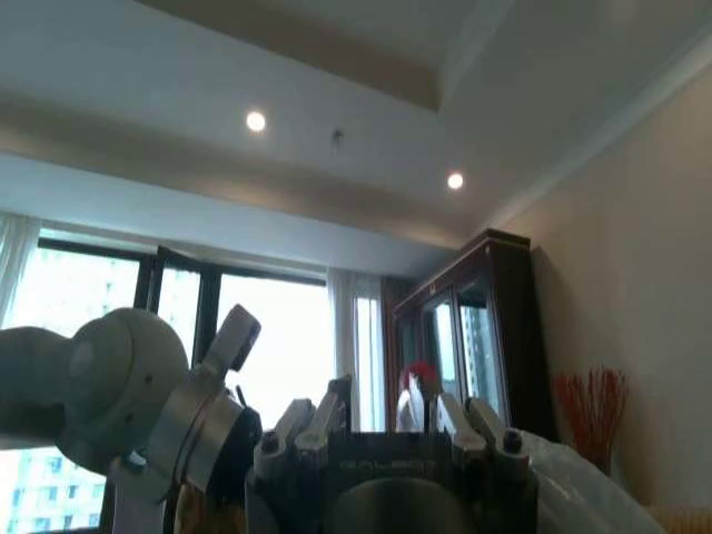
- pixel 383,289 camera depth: 329.1 centimeters
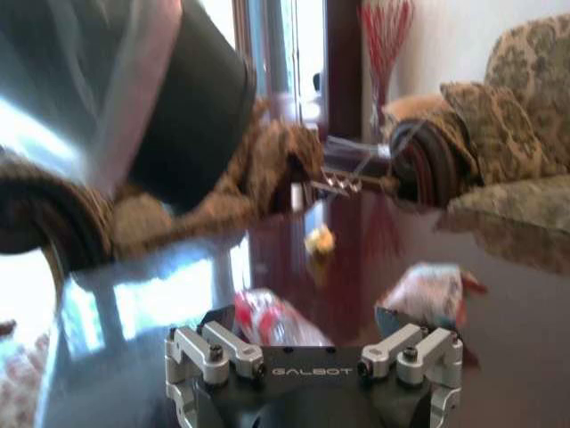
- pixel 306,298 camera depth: 41.7 centimeters
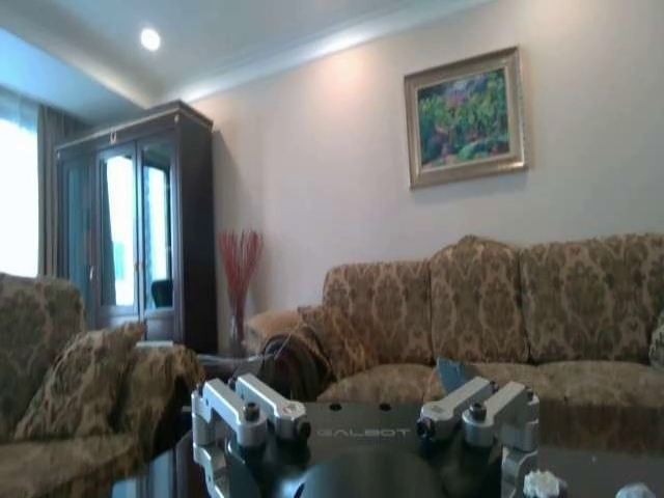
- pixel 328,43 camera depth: 282.6 centimeters
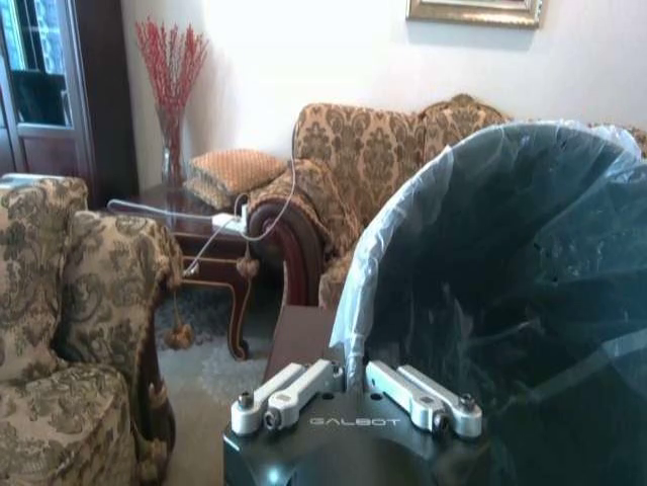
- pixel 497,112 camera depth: 198.4 centimeters
